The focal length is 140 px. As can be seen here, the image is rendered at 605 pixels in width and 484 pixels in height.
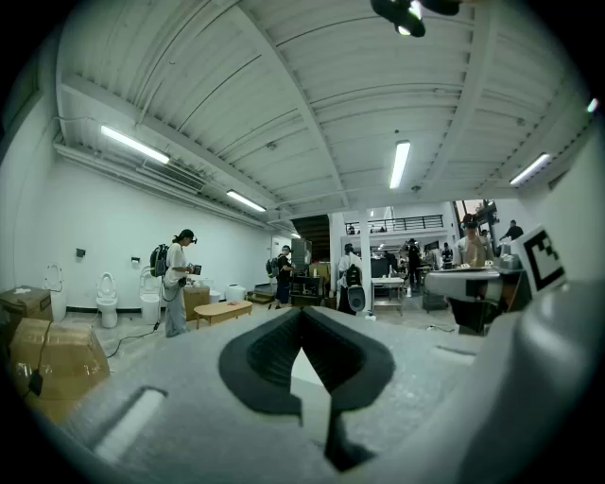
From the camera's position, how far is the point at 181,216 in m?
2.675

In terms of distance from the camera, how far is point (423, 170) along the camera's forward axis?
6.912 ft

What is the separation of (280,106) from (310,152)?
2.864 feet

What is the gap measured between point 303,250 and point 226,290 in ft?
8.118

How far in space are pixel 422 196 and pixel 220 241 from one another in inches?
217.07

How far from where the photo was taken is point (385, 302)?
287.9 cm

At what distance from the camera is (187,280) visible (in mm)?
2431

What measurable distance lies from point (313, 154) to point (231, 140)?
1259 mm

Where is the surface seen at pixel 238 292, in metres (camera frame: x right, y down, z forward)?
(-1.684, 1.446, 3.475)

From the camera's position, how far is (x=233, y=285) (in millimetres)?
3881

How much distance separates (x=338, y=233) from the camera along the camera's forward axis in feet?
15.662

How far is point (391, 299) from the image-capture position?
3092 millimetres

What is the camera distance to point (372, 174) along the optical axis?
2.480 meters

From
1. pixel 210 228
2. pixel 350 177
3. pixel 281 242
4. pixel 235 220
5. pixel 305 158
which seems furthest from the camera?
pixel 281 242

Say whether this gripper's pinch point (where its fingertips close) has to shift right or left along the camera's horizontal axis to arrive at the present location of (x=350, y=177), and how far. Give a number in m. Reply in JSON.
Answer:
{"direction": "right", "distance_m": 0.948}

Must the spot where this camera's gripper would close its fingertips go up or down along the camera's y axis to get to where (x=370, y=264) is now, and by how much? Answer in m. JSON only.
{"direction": "down", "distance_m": 0.562}

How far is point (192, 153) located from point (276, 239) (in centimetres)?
431.4

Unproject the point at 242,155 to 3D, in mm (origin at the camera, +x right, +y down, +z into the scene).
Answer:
(-970, -1344, 2036)

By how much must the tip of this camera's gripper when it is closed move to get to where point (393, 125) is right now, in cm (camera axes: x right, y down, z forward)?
(116.8, -151.0, 125.4)

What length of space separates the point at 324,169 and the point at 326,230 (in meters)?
2.531

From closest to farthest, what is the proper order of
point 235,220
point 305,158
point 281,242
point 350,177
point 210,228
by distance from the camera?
point 305,158 < point 350,177 < point 210,228 < point 235,220 < point 281,242

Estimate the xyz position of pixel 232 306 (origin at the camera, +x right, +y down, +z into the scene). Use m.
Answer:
(-1.116, 1.094, 2.016)

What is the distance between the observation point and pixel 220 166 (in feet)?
6.665

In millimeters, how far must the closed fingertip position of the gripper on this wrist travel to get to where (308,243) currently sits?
4387

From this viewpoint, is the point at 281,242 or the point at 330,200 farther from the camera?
the point at 281,242

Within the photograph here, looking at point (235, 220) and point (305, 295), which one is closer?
point (305, 295)
